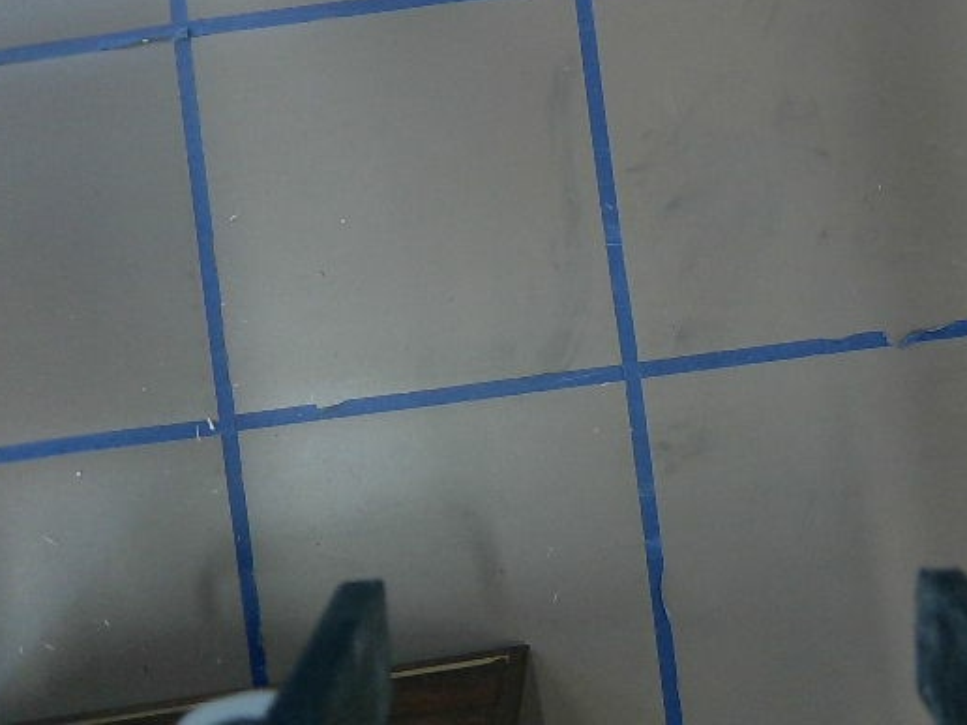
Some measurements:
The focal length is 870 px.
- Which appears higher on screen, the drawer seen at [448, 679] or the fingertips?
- the fingertips
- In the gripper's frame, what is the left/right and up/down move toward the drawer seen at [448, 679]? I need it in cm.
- 9.0 centimeters left and 20.6 centimeters down
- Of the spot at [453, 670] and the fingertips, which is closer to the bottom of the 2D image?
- the spot at [453, 670]
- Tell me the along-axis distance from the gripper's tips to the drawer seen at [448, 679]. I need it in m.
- 0.316 meters
